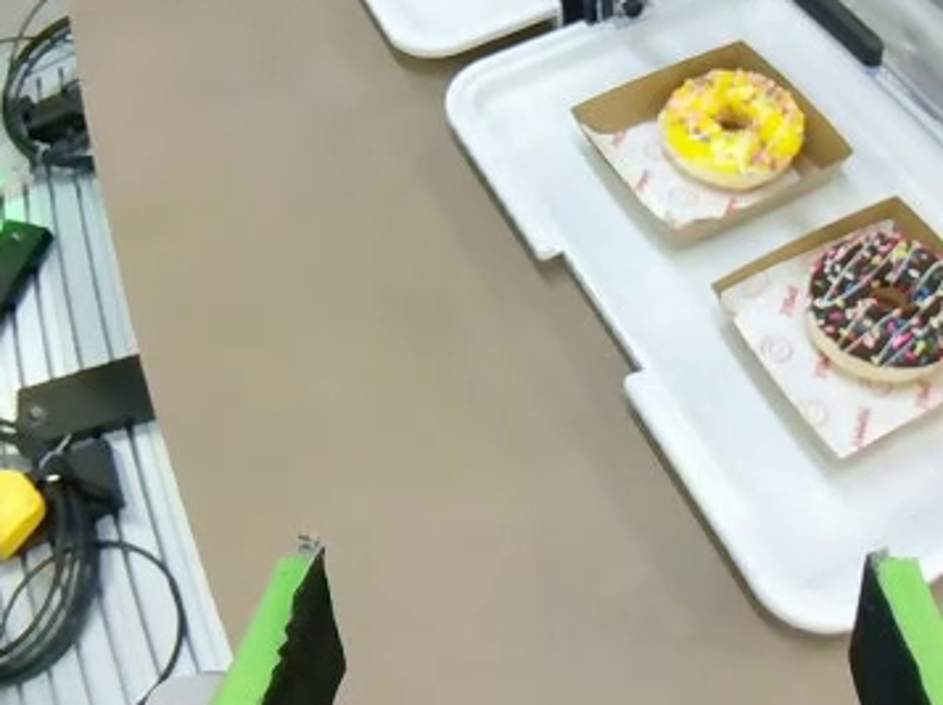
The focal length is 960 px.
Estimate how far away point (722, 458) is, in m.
0.51
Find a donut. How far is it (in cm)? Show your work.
Position in the image: (733, 125)
Edge pixels: (671, 98), (794, 159)
Size in the image = √((794 - 671)² + (159 - 98)²) = 137 px
Physical size ≈ 9.2 cm
Distance = focal length × physical size / size in the image = 960 × 9.2 / 137 = 64.5 cm
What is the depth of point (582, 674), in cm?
46.0
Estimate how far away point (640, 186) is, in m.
0.61
